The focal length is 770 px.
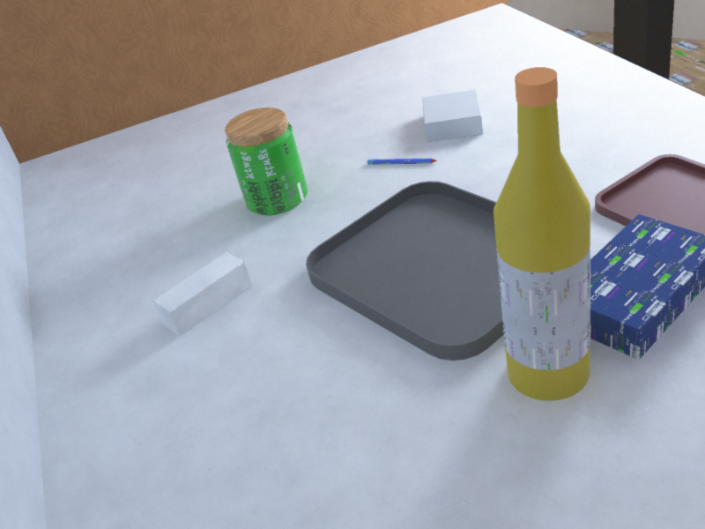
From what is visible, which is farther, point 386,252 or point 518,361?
point 386,252

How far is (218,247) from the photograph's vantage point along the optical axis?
1.00m

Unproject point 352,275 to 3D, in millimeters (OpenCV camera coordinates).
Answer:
(-1, 13, 899)

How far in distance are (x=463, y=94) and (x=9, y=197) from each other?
68.5 cm

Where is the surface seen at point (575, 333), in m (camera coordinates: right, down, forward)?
(0.191, 0.059, 0.658)

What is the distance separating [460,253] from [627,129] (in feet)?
1.12

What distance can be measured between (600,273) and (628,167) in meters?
0.27

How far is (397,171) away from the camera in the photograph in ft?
3.52

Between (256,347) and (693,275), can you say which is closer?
(693,275)

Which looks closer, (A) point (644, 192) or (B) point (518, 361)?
(B) point (518, 361)

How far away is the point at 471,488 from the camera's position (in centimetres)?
64.4

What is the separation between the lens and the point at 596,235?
0.88 metres

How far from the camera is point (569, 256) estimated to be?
1.988 ft

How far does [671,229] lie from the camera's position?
804 mm

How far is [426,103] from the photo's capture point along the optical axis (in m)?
1.16

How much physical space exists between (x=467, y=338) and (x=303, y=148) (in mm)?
509

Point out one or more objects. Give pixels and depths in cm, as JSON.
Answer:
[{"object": "box", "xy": [643, 283], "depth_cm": 74.7}, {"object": "tray", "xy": [419, 269], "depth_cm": 88.5}, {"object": "block", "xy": [203, 294], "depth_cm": 87.4}, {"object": "pen", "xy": [401, 161], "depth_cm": 108.3}]

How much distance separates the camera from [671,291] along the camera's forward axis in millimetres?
731
